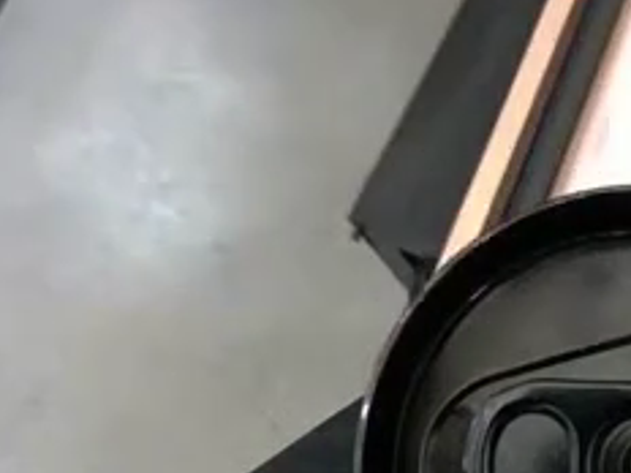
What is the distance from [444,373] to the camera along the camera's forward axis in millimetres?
88

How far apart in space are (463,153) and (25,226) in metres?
0.94

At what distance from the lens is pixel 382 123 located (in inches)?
55.19

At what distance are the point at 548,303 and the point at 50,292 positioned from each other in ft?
4.72

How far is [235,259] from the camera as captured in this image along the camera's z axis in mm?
1386

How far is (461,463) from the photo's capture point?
82 mm

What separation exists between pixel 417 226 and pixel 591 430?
70.5 cm

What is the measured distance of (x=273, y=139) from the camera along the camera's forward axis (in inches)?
56.97

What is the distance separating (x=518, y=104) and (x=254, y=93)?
3.660 ft

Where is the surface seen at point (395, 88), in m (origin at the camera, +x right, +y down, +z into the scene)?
(0.132, -0.235, 1.418)

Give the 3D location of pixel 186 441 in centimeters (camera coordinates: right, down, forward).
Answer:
(-17.4, 28.9, 129.6)

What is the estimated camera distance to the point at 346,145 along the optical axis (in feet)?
4.61

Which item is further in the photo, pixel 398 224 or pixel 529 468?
pixel 398 224

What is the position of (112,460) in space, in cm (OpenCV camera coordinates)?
(-27.6, 31.8, 132.2)

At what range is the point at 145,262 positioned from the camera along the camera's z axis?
143.1cm

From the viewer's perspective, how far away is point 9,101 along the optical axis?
1.63 m

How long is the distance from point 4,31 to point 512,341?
173.4cm

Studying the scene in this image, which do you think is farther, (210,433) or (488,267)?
(210,433)

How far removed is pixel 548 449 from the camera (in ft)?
0.26

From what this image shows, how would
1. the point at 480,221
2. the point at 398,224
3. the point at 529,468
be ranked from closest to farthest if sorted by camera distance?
the point at 529,468 < the point at 480,221 < the point at 398,224

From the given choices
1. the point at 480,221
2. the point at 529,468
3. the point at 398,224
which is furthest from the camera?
the point at 398,224

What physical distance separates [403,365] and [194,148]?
142.0 cm
